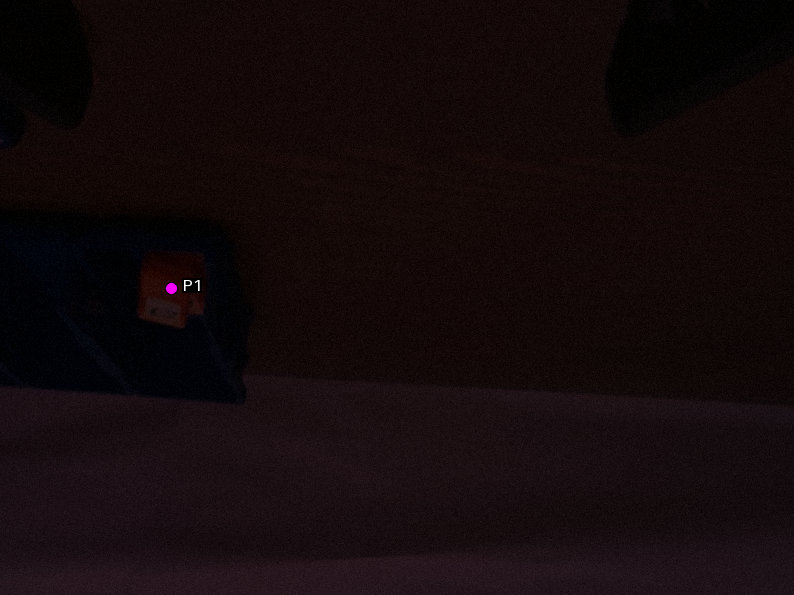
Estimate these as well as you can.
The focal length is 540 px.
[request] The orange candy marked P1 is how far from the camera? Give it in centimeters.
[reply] roughly 39.1 cm
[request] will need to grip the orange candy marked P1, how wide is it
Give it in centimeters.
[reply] roughly 4.7 cm
